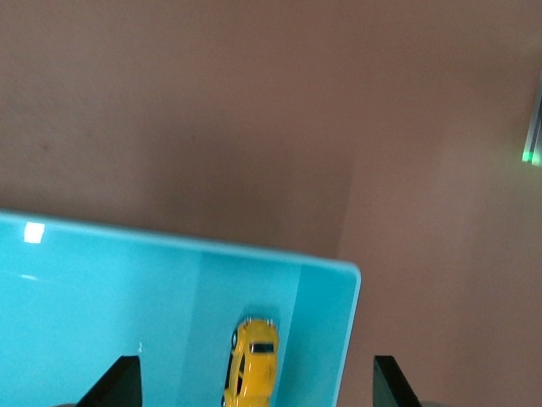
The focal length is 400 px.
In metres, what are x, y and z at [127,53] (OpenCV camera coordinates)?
(-0.126, -0.132, 0.354)

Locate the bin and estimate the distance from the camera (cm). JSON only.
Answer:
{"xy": [77, 301], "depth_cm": 35.0}

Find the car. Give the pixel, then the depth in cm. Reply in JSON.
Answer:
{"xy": [250, 369], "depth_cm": 37.9}

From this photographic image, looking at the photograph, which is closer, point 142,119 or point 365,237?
point 142,119

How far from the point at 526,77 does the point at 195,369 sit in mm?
548

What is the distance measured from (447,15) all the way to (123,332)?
1.635ft

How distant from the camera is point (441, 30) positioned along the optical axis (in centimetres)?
46.4

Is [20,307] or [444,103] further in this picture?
[444,103]

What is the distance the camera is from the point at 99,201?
1.154 feet

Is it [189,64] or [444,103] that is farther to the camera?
[444,103]

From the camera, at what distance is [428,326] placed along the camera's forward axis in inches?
19.31

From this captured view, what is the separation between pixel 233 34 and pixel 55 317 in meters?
0.307

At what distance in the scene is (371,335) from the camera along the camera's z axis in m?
0.462

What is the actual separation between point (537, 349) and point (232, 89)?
573 millimetres

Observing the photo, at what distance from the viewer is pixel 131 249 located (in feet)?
1.190

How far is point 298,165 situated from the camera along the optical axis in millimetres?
415

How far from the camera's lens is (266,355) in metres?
0.383

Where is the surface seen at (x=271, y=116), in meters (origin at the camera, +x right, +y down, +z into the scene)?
(0.000, -0.088, 0.401)

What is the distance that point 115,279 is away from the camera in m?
0.360
